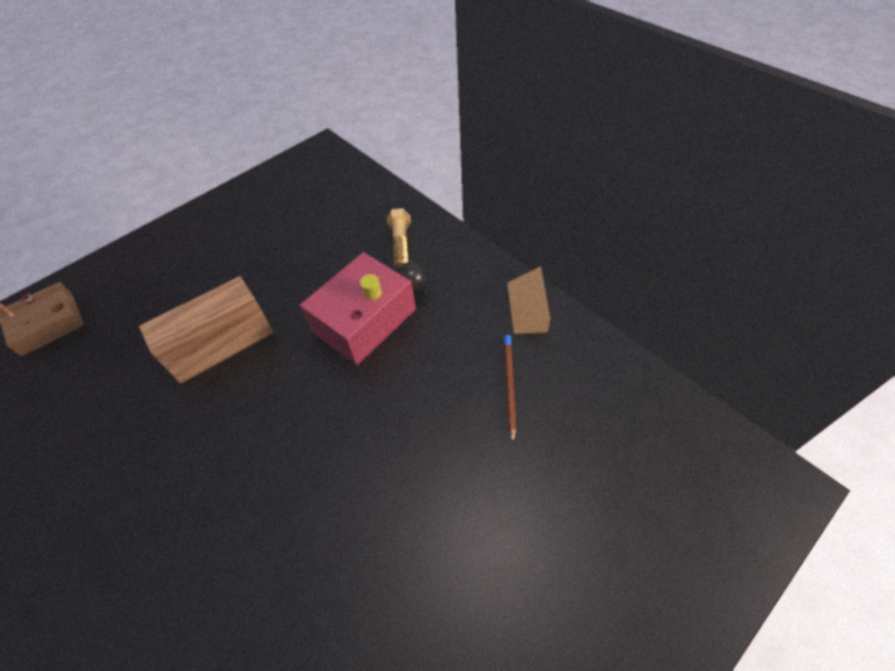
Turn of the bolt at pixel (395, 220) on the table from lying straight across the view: 85°
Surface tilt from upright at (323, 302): 90°
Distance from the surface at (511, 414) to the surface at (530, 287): 18.8cm
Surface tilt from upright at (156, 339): 89°
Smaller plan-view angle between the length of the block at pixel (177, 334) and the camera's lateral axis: 36°
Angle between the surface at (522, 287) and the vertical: 56°
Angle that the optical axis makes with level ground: 55°
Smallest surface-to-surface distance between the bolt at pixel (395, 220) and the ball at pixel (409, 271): 0.9cm
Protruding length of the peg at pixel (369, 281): 2.3cm
